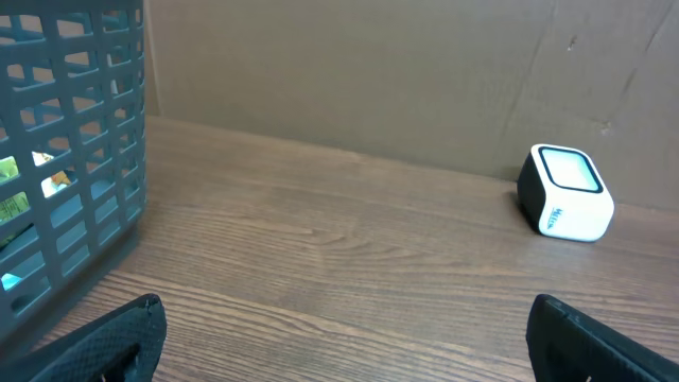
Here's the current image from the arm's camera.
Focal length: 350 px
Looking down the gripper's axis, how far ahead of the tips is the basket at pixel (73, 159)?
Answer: About 14.6 cm
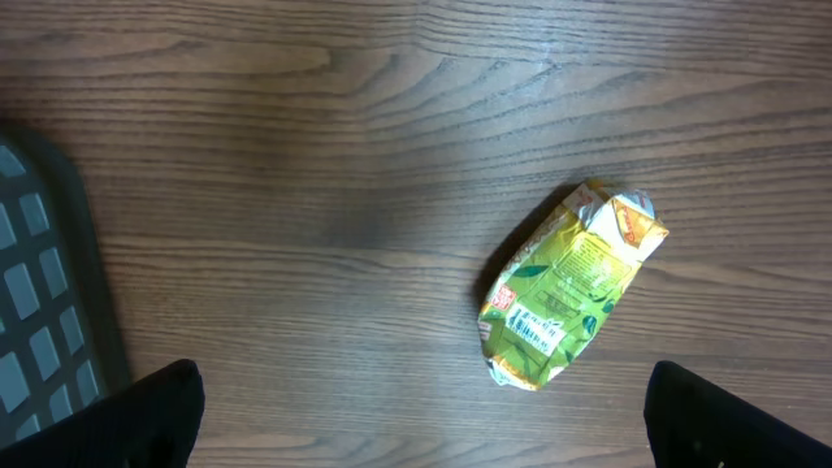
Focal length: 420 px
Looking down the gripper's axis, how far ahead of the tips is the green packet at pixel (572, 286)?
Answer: About 13.5 cm
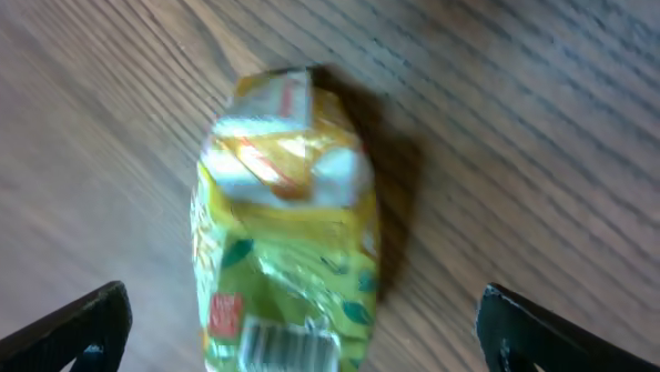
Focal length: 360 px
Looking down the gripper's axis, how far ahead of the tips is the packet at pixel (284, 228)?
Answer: About 2.3 cm
